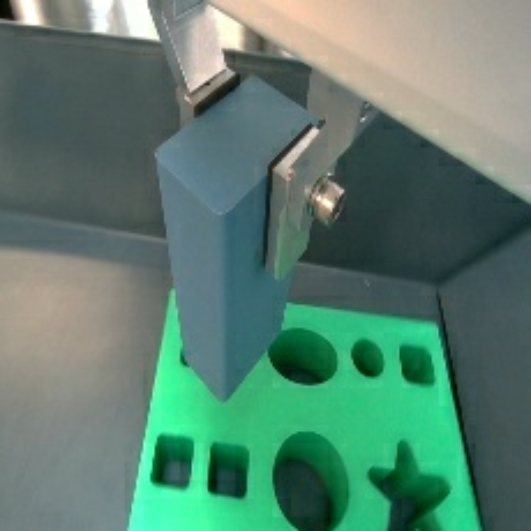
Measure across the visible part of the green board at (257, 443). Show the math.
Physical size ≈ 23.1 cm
Endpoints: (144, 443), (460, 443)
Size in pixels = 460 - 144 = 316 px
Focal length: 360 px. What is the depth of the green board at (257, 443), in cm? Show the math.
Distance = focal length * physical size / size in pixels = 360 * 23.1 / 316 = 26.3 cm
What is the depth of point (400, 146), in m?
0.316
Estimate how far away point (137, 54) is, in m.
0.299
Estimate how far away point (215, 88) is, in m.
0.125
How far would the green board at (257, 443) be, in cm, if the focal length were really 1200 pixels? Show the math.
Distance = focal length * physical size / size in pixels = 1200 * 23.1 / 316 = 87.7 cm
